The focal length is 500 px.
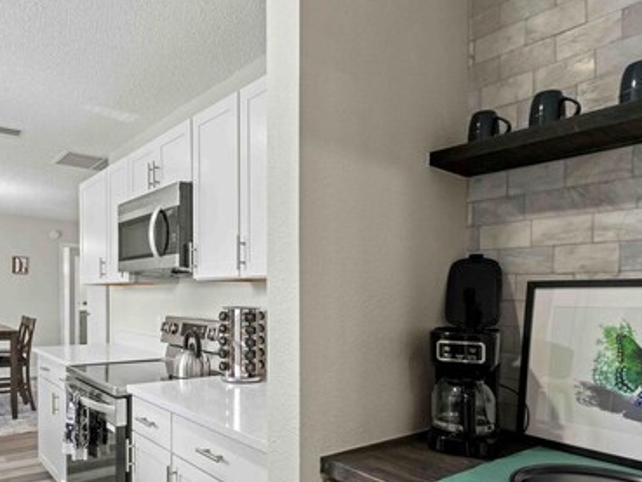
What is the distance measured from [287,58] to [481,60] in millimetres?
737

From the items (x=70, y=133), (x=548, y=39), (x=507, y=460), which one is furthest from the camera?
(x=70, y=133)

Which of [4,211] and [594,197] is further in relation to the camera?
[4,211]

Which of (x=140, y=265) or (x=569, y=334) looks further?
(x=140, y=265)

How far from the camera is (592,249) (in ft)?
4.56

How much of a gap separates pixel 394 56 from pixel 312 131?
1.32ft

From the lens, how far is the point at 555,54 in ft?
5.00

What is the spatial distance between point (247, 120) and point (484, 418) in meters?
1.47

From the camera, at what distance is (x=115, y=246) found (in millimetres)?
3330

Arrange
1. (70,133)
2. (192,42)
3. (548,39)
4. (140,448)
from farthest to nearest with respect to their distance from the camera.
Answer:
1. (70,133)
2. (192,42)
3. (140,448)
4. (548,39)

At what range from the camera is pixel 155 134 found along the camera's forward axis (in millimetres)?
3777

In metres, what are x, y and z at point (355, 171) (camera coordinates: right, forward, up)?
(0.08, 1.34, 0.18)

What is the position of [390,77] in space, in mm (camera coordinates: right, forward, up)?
(182, 1454, 444)

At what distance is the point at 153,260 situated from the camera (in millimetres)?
2679

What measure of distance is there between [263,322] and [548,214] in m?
1.30

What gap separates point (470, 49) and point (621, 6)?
0.42 metres

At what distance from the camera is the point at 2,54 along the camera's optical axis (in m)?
2.51

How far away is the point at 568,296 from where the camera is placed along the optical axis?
4.56ft

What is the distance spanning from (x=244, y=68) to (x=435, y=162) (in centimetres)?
172

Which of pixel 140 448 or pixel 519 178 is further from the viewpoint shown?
pixel 140 448

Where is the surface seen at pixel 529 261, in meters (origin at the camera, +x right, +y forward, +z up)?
(0.58, 1.50, -0.07)

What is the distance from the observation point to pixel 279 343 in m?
1.23

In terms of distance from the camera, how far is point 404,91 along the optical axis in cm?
149
